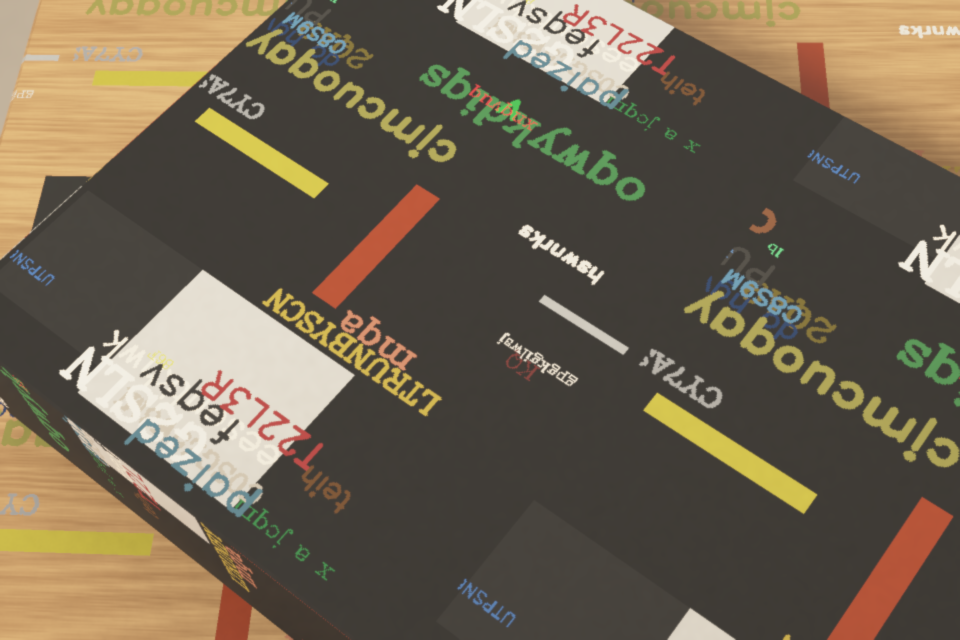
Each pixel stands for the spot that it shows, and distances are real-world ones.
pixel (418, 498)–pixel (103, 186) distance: 12.9 cm.
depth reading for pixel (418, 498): 32.4 cm.
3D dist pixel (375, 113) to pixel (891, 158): 14.1 cm.
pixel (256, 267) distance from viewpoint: 35.9 cm.
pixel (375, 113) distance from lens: 38.4 cm.
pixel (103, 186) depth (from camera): 37.5 cm.
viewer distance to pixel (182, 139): 38.2 cm.
